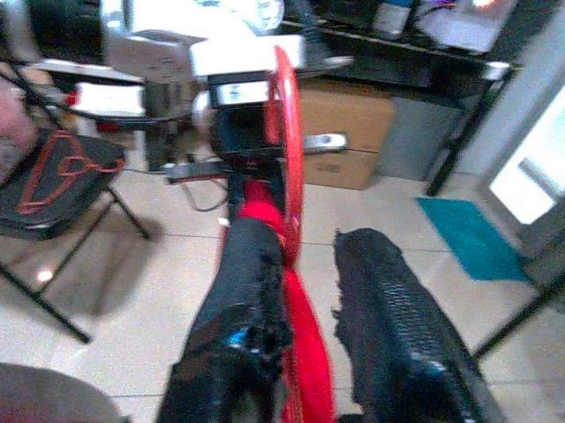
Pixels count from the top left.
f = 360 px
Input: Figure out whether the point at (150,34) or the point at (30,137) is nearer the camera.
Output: point at (150,34)
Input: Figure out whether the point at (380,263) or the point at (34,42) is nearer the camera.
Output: point at (380,263)
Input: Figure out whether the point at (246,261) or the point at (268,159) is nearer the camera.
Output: point at (246,261)
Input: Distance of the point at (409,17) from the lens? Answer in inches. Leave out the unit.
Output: 55.3
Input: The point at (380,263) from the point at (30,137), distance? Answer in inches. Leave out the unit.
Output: 41.8
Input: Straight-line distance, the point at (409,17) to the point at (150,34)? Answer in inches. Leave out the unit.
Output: 58.4
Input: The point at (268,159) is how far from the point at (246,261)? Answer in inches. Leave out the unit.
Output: 4.8
